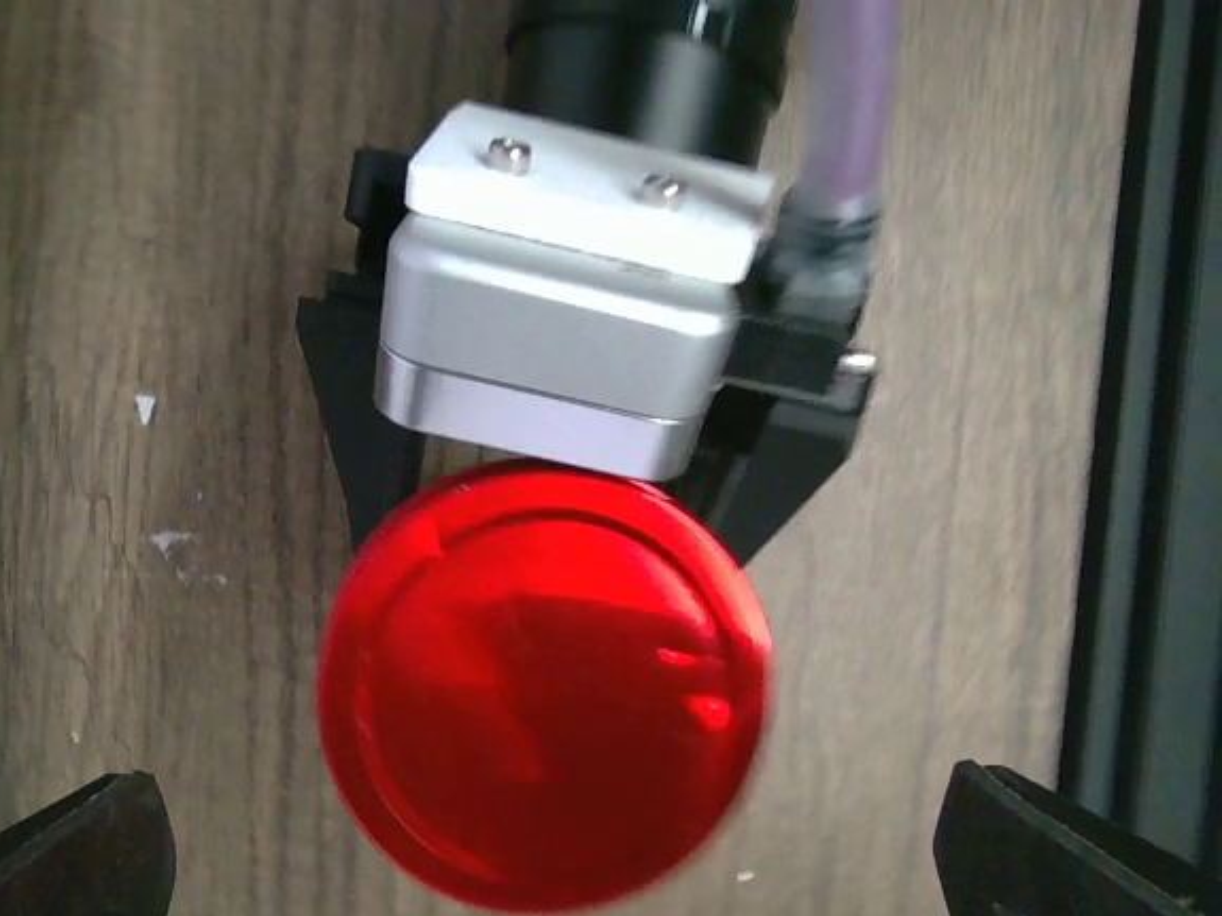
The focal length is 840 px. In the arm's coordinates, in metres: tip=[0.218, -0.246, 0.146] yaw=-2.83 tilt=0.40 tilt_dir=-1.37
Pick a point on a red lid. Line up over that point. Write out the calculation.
Red lid: at (545, 691)
Going straight down, the gripper lands at: (549, 764)
Offset right in the picture ≈ 0.000 m
Offset up in the picture ≈ 0.010 m
Picture right, in the arm's axes = (cos(yaw), sin(yaw)) = (cos(-2.83), sin(-2.83)) = (-0.952, -0.307)
Picture up, in the arm's axes = (-sin(yaw), cos(yaw)) = (0.307, -0.952)
Move = offset right × picture right + offset up × picture up = 0.000 × (-0.952, -0.307) + 0.010 × (0.307, -0.952) = (0.003, -0.010) m
Target = tip + move = (0.218, -0.246) + (0.003, -0.010) = (0.221, -0.256) m
Distance to move = √(0.003² + (-0.010)²) = 0.010 m
Lined up before the move (within 0.02 m)? 0.010 < 0.02, so yes
